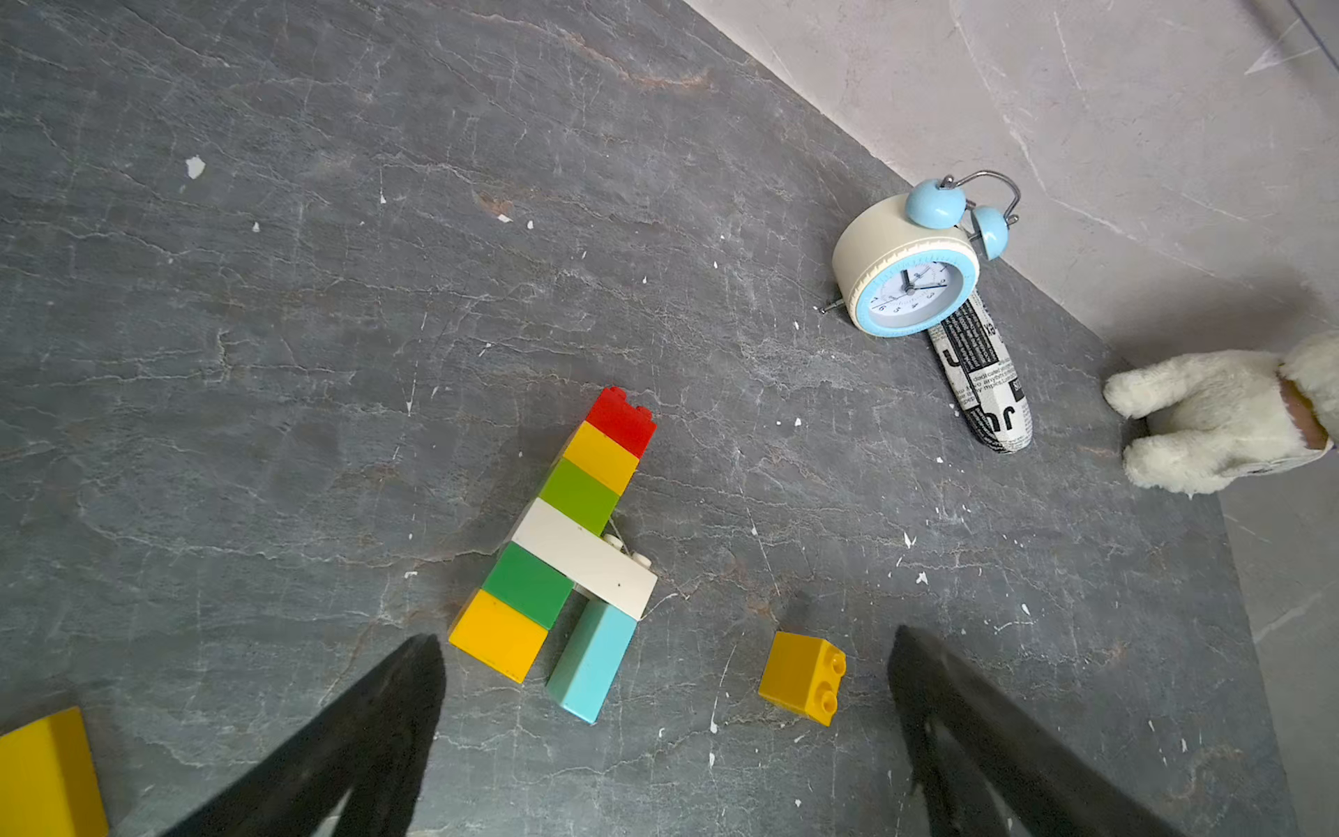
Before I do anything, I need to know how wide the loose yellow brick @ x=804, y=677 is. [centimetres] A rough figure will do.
Around 4 cm
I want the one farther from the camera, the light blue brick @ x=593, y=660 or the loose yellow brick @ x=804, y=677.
The loose yellow brick
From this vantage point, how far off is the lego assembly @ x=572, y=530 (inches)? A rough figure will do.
Around 8 in
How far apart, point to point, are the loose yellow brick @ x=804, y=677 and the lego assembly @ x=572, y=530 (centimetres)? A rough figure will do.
Around 13 cm
